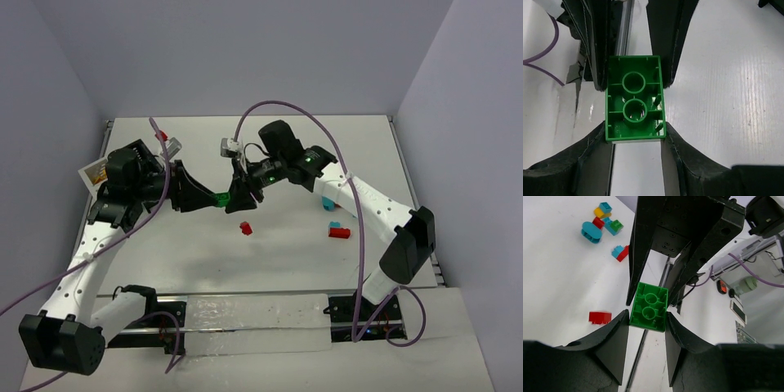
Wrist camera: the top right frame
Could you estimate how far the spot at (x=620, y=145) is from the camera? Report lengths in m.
Approximately 0.428 m
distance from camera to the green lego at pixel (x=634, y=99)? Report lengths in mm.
Approximately 121 mm
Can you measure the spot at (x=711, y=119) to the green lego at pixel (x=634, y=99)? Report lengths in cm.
Approximately 29.8 cm
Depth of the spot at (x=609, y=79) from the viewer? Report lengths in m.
Approximately 0.126 m
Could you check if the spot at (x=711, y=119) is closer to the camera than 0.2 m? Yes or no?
No
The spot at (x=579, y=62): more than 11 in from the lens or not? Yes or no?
Yes
